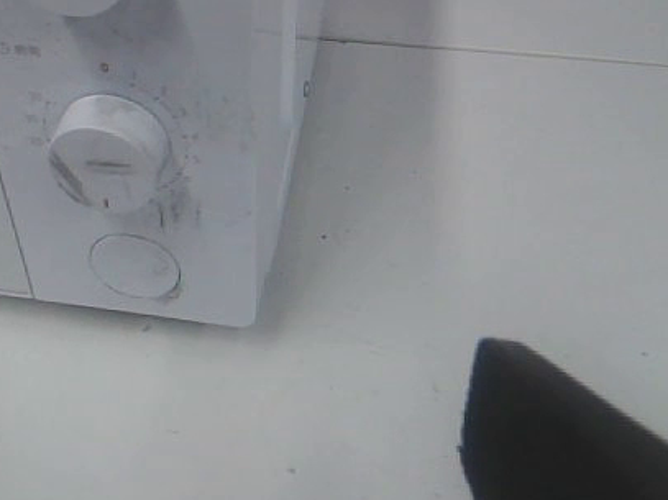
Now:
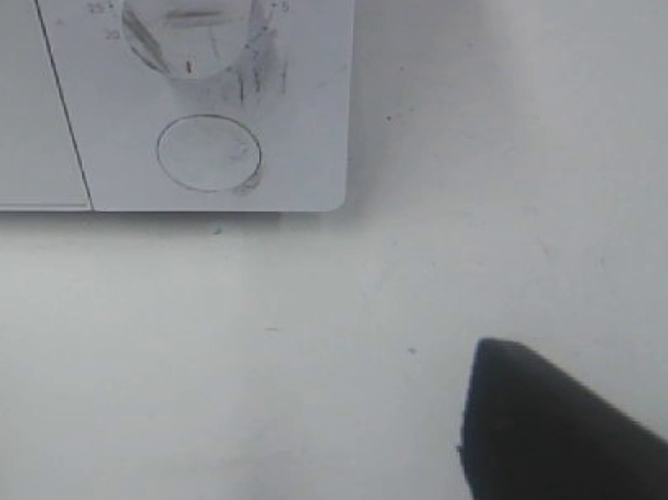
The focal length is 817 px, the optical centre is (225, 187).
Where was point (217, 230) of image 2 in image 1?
[145, 327]
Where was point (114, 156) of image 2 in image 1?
[51, 258]
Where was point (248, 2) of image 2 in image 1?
[157, 158]
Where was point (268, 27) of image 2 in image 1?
[181, 173]
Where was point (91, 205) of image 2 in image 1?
[32, 294]
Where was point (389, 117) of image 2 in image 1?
[325, 234]
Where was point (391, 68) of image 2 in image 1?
[338, 185]
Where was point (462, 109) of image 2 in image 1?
[392, 234]
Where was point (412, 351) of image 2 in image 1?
[292, 468]
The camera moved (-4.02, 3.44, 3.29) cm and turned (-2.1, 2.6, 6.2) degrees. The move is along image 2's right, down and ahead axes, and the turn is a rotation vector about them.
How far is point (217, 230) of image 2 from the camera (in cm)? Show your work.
Match in image 1: (145, 327)
Lens distortion: small
Without the rotation = (145, 327) rotated by (2.1, -2.6, -6.2) degrees = (122, 307)
Disparity in x = 122 - 217 = -95 px
Pixels from centre = 122 - 225 = -103 px
Depth = (focal length × move right - pixels from centre × move ahead) / disparity = (817 × (-4.02) - (-103) × 3.29) / (-95) = (-3284.34 - (-338.87)) / (-95) = -2945.47 / (-95) = 31.0 cm
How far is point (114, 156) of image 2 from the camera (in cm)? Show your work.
Match in image 1: (51, 258)
Lens distortion: small
Without the rotation = (51, 258) rotated by (2.1, -2.6, -6.2) degrees = (20, 249)
Disparity in x = 20 - 114 = -94 px
Pixels from centre = 20 - 225 = -205 px
Depth = (focal length × move right - pixels from centre × move ahead) / disparity = (817 × (-4.02) - (-205) × 3.29) / (-94) = (-3284.34 - (-674.45)) / (-94) = -2609.89 / (-94) = 27.8 cm
